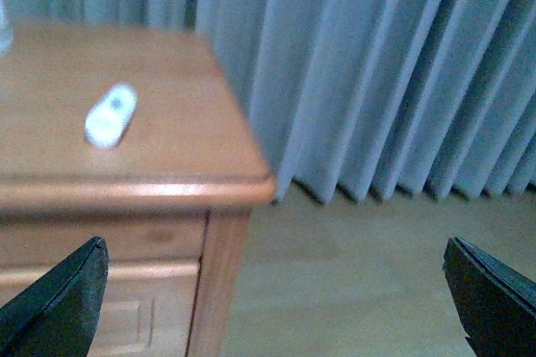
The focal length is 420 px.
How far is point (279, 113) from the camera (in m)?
1.002
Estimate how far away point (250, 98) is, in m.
0.928
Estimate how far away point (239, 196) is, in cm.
33.2
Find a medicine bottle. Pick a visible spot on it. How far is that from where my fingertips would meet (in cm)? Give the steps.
Where the fingertips would meet: pixel (272, 253), depth ~ 10.0 cm
Medicine bottle: pixel (109, 115), depth ~ 33.2 cm
Forward = object depth - fingertip depth = 33.2 - 10.0 = 23.2 cm
Right of the fingertips ~ -11.2 cm
Down from the fingertips ~ -5.9 cm
Total distance = sqrt(forward**2 + right**2 + down**2) = sqrt(23.2**2 + (-11.2)**2 + (-5.9)**2) = 26.4 cm
